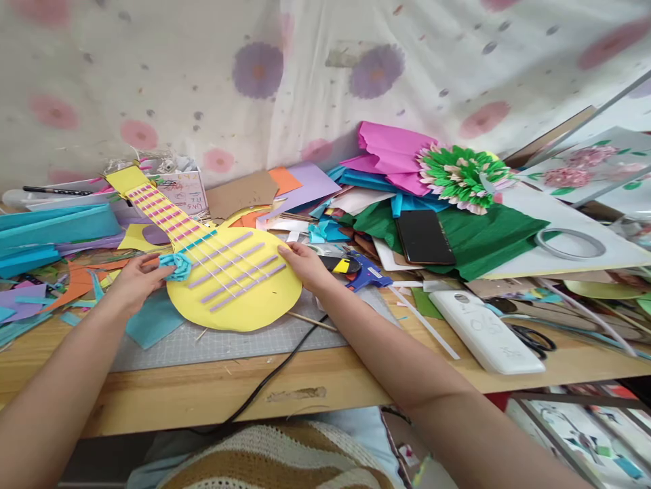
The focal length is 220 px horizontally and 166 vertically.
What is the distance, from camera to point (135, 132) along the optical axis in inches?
13.46

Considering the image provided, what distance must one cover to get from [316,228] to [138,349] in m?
0.430

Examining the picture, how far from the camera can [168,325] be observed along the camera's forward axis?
0.276 meters

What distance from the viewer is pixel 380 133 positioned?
548mm

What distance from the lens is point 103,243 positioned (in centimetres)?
32.2

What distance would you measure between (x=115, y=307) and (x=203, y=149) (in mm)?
458

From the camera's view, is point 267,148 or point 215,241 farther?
point 267,148

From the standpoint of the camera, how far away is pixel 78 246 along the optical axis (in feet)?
0.975

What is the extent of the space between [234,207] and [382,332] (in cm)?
41.2

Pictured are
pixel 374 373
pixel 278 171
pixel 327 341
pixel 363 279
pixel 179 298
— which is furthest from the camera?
pixel 278 171

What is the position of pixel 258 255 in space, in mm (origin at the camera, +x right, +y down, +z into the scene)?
(-109, 24, 342)

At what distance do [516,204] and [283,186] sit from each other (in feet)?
1.593

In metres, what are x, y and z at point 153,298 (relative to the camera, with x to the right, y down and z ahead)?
(-0.275, 0.118, 0.286)

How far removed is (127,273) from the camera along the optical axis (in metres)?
0.222

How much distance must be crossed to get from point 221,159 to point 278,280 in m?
0.407

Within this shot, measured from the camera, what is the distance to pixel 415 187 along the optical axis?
20.69 inches

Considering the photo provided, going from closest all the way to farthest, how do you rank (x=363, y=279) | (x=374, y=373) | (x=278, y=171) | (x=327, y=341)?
(x=374, y=373) < (x=327, y=341) < (x=363, y=279) < (x=278, y=171)

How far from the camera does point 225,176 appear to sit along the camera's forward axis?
506 mm

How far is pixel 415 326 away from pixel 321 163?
50.5cm

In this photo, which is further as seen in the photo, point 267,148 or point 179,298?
point 267,148

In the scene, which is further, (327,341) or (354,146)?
(354,146)

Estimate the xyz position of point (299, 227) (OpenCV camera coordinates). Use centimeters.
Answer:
(-6.1, -5.2, 50.3)

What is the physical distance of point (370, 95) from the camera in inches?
18.49
